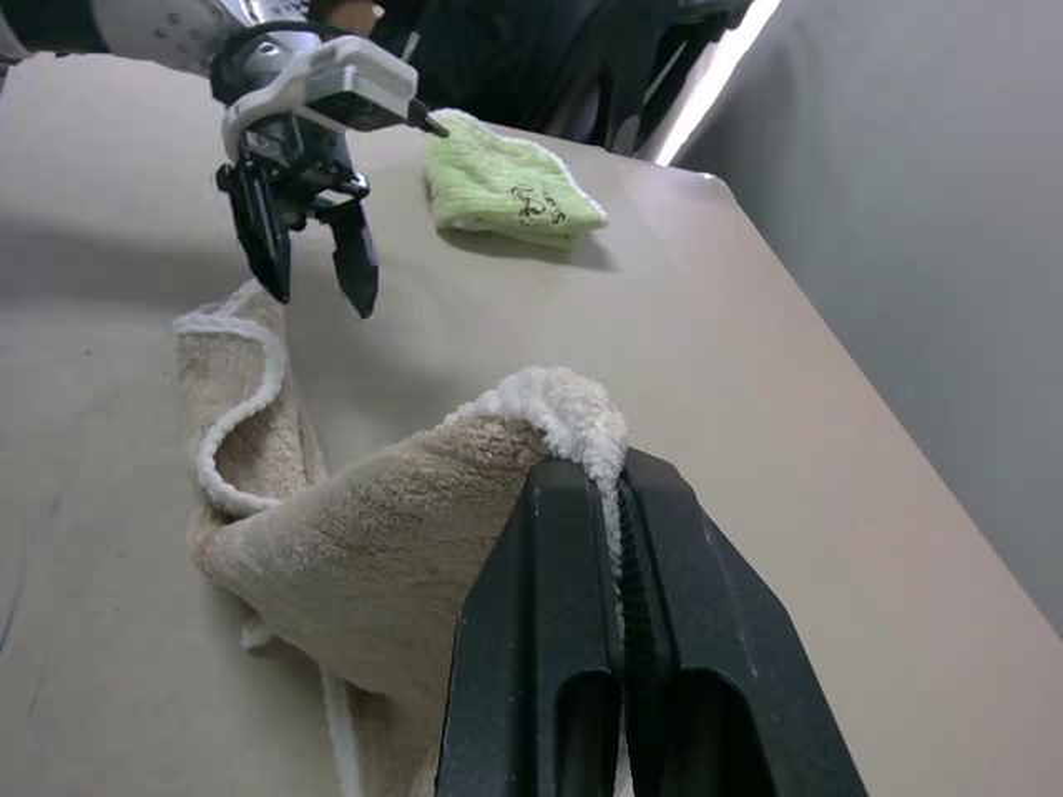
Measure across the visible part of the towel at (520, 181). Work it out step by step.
True span ≈ 15.7 cm
Endpoints: (427, 166), (583, 192)
Apparent span = √((583 - 427)² + (192 - 166)²) = 158 px
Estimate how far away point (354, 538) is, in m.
0.133
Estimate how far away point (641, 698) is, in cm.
6.3
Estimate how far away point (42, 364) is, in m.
0.355
